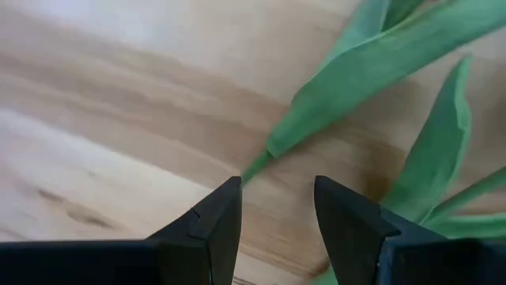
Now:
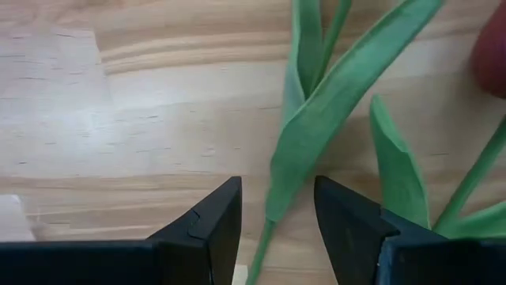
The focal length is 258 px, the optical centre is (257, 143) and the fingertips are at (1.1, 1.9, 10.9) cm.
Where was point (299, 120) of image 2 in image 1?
[363, 51]
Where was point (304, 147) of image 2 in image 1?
[351, 86]
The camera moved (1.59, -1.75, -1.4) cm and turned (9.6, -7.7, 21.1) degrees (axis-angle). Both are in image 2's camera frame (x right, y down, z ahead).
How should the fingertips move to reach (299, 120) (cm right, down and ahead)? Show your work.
Same point in image 1: (363, 51)
Lens distortion: small
Corrected for the turn = (363, 51) rotated by (-9.6, 7.7, -21.1) degrees = (364, 55)
Disparity in x = 364 - 299 = 65 px
Pixels from centre = 364 - 257 = 107 px
Depth = (focal length * move right - pixels from centre * move ahead) / disparity = (258 * 1.59 - 107 * (-1.4)) / 65 = (410.22 - (-149.8)) / 65 = 560.02 / 65 = 8.6 cm
Right of the camera = (x - centre x) * depth / focal length = (299 - 257) * 8.6 / 258 = 1.4 cm
Down from the camera = (y - centre y) * depth / focal length = (120 - 143) * 8.6 / 258 = -0.8 cm
Offset = (right, down, depth) - fingertips = (1.4, -0.8, 8.6) - (1.1, 1.9, 10.9) = (0.3, -2.7, -2.3) cm
If I closed now, would that point be between the fingertips? no
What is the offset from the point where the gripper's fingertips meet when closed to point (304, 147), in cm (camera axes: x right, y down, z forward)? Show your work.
Same point in image 1: (351, 86)
Lens distortion: small
Corrected for the turn = (351, 86) rotated by (-9.6, 7.7, -21.1) degrees = (368, 91)
Disparity in x = 368 - 304 = 64 px
Pixels from centre = 368 - 257 = 111 px
Depth = (focal length * move right - pixels from centre * move ahead) / disparity = (258 * 1.59 - 111 * (-1.4)) / 64 = (410.22 - (-155.4)) / 64 = 565.62 / 64 = 8.8 cm
Right of the camera = (x - centre x) * depth / focal length = (304 - 257) * 8.8 / 258 = 1.6 cm
Down from the camera = (y - centre y) * depth / focal length = (147 - 143) * 8.8 / 258 = 0.1 cm
Offset = (right, down, depth) - fingertips = (1.6, 0.1, 8.8) - (1.1, 1.9, 10.9) = (0.5, -1.8, -2.1) cm
If I closed now, would that point be between the fingertips? no
